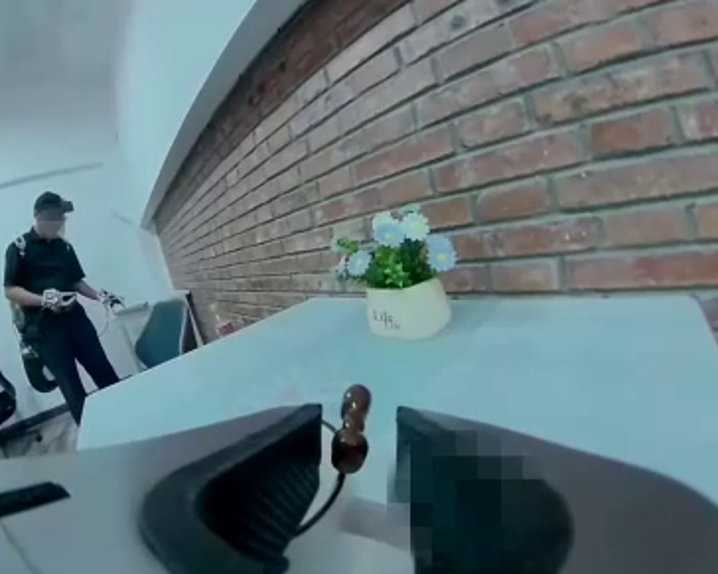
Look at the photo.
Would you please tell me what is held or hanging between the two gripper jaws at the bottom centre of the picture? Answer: It is a shiny, dark brown object with rounded, bead-like sections and a thin dark cord.
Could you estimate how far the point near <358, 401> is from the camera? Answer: 11 centimeters
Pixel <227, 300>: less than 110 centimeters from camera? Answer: no
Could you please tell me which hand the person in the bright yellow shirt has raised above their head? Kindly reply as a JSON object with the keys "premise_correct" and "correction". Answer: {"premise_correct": false, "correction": "The person is wearing a dark shirt, not a bright yellow one, and both hands are held in front of the body at about waist height."}
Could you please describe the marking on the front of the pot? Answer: Dark, handwriting-style lettering
